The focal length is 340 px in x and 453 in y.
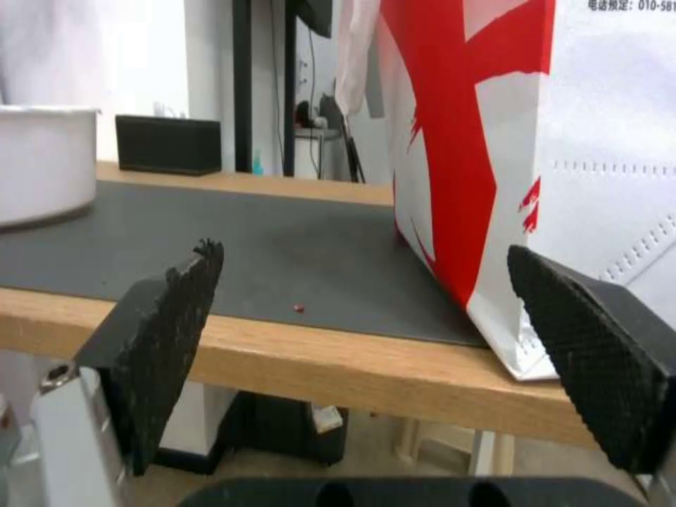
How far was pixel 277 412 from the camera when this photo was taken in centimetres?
127.8

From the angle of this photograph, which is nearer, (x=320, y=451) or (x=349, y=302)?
(x=349, y=302)

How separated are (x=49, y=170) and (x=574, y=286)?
1.672 feet

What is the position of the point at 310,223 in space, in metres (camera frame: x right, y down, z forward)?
(-0.043, -0.031, 0.508)

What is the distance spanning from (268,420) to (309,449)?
7.40 inches

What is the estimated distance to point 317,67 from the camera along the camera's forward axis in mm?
2976

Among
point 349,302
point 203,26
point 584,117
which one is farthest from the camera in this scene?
point 203,26

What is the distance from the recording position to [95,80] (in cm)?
91.7

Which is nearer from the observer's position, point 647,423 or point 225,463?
point 647,423

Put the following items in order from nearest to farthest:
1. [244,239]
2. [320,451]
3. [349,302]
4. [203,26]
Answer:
[349,302] < [244,239] < [203,26] < [320,451]

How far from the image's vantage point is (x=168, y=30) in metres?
0.87

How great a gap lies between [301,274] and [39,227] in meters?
0.34

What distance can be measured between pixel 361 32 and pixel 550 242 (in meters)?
0.18

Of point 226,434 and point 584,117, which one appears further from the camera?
point 226,434

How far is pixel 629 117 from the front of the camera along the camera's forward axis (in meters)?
0.20

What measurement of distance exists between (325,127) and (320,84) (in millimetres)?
648

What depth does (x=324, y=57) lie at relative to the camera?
2.95m

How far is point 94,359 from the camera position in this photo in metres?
0.07

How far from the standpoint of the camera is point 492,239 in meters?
0.22

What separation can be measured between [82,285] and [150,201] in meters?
0.29

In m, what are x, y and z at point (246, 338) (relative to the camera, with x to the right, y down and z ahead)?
(-0.069, 0.048, 0.253)

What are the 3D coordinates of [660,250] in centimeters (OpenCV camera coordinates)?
(19.6, 0.0, 20.8)

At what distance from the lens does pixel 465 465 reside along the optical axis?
4.007ft
